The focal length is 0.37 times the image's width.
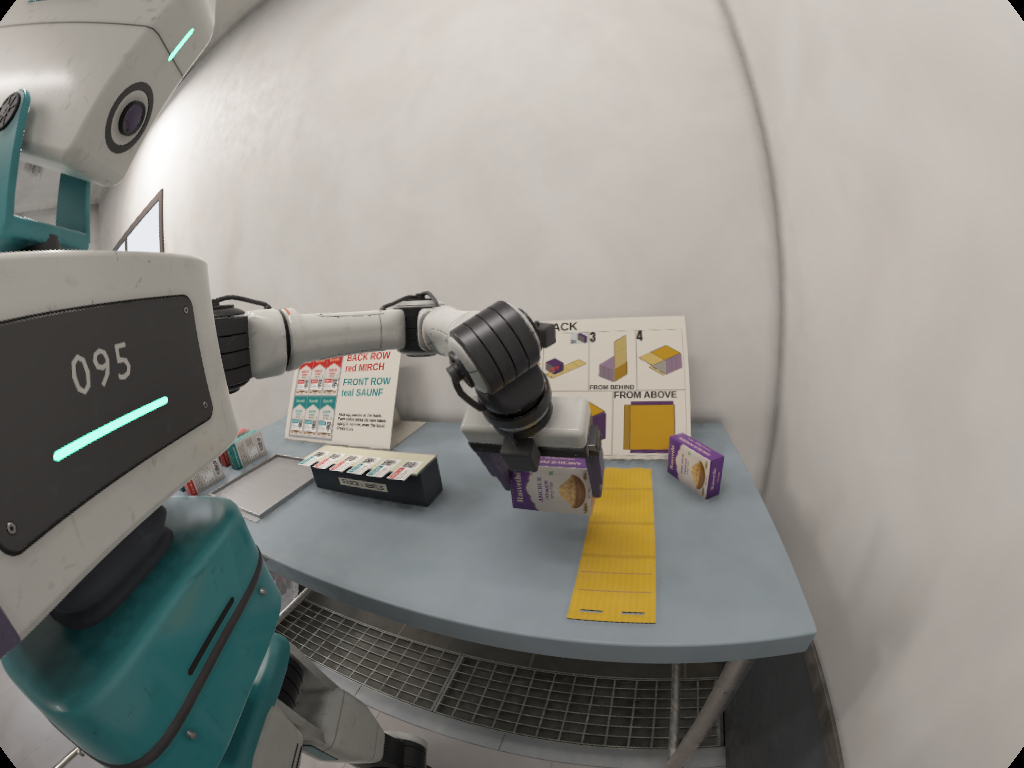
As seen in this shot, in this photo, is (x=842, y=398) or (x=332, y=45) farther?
(x=332, y=45)

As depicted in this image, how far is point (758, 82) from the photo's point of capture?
0.533 metres

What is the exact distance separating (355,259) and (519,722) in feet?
4.970

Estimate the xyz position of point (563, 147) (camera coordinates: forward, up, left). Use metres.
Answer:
(0.763, 0.555, -0.121)

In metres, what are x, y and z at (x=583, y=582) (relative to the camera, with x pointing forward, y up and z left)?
(0.417, -0.245, -0.088)

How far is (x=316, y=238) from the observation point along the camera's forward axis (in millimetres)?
1025

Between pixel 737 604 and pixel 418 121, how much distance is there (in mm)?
1204

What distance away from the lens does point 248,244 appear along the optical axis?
44.27 inches

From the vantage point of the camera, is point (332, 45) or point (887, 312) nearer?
point (887, 312)

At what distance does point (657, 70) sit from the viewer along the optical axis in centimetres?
63.4

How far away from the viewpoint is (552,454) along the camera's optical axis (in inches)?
15.12

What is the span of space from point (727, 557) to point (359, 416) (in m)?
0.874

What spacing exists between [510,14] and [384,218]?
2.273 feet

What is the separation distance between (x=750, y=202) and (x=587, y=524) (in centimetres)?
77.0

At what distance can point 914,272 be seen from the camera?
252mm

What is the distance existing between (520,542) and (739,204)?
2.717ft

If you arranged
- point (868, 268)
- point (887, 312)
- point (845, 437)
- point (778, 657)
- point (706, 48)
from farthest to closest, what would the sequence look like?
point (706, 48) > point (778, 657) > point (845, 437) > point (868, 268) > point (887, 312)

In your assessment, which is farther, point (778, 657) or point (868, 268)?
point (778, 657)

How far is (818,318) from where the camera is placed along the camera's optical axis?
0.539 m

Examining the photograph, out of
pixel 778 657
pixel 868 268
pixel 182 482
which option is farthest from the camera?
pixel 778 657

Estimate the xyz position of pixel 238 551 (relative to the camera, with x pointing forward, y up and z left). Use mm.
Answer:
(235, -139, 227)

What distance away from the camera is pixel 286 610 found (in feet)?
3.494

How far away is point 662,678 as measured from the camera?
0.909 metres
